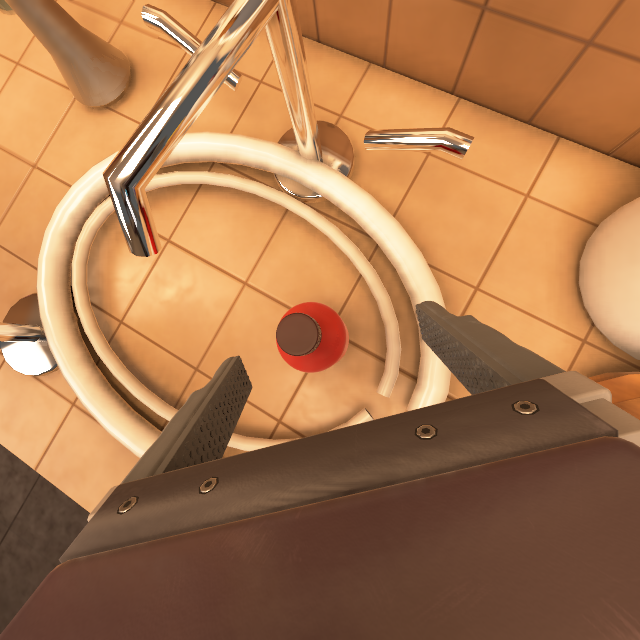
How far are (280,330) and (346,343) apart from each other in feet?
0.287

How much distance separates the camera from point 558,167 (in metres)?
0.363

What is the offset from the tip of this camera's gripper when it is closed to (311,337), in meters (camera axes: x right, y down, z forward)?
(-0.012, -0.005, 0.030)

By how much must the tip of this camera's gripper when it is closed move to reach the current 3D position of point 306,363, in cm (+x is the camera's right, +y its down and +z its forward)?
(-1.8, 2.0, 7.1)

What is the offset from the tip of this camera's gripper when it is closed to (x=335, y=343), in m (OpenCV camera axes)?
(0.007, 0.003, 0.072)

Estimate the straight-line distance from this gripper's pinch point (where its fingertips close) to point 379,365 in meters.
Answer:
0.196

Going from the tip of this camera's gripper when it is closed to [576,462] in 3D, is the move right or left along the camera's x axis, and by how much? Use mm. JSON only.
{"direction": "right", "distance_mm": 34}

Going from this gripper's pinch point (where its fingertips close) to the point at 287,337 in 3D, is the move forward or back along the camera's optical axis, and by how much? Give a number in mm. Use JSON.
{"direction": "forward", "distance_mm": 32}

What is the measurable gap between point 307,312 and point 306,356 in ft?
0.123

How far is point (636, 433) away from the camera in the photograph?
0.062 metres

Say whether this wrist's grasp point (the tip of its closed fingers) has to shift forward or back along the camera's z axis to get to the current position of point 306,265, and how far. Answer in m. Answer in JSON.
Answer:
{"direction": "forward", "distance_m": 0.204}

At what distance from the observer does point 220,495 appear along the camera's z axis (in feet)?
0.212

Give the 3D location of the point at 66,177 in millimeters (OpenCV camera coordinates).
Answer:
(-380, -213, 447)

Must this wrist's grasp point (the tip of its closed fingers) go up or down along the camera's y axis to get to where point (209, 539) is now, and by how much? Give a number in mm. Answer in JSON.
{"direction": "down", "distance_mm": 23}

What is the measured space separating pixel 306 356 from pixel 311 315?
0.034 m

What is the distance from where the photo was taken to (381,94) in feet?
1.312

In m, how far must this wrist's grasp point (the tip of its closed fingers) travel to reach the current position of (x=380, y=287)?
0.179

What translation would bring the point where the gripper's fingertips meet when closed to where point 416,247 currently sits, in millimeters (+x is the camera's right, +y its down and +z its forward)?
(106, -102, 163)

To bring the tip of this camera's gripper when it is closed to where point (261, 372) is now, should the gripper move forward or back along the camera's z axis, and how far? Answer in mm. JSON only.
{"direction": "forward", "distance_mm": 197}

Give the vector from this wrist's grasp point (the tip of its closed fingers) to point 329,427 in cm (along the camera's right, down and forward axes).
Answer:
(0.5, 11.4, 18.0)
